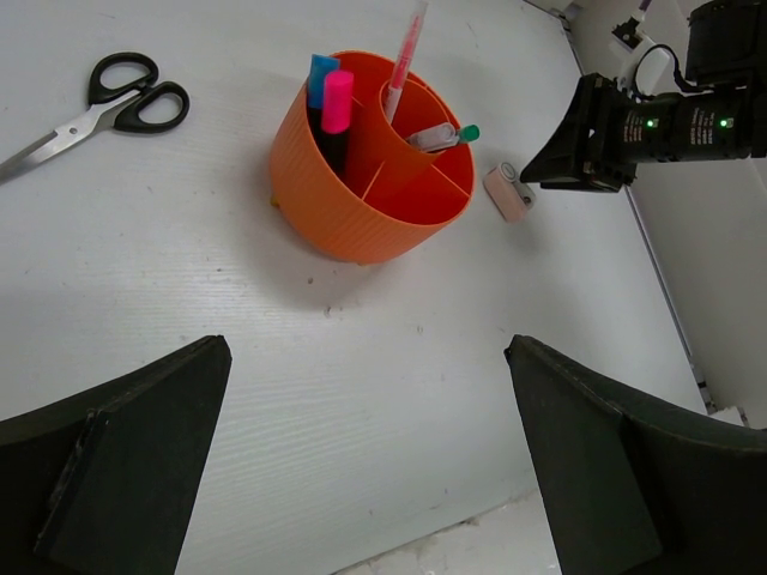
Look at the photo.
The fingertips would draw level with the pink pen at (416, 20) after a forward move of 9.3 inches.
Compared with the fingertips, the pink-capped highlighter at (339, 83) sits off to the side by 0.9 inches left.
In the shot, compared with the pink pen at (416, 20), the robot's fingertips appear lower.
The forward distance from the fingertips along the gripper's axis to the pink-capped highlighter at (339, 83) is 8.0 inches.
